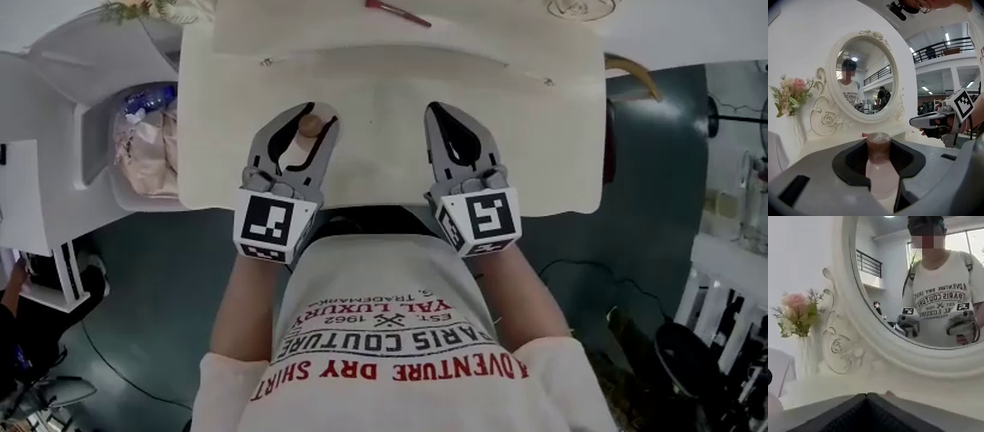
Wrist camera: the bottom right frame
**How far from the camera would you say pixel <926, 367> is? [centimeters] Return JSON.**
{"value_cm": 30.3}

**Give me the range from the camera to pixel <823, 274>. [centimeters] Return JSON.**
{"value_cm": 46.2}

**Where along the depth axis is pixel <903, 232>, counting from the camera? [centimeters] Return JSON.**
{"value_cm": 36.2}

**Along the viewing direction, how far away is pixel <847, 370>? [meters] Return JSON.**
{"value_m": 0.423}

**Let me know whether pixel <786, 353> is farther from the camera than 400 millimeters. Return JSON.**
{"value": true}

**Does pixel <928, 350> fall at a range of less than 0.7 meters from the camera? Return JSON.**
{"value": true}

